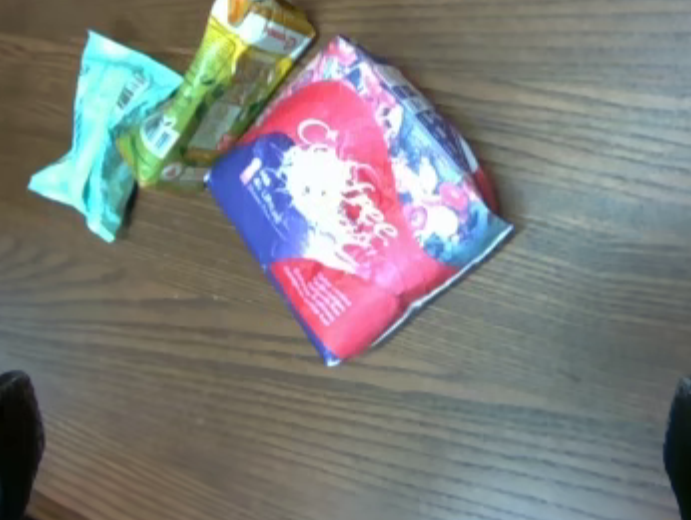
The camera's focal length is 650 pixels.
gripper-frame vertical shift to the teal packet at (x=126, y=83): 58 mm down
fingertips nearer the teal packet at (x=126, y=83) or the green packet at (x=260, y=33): green packet
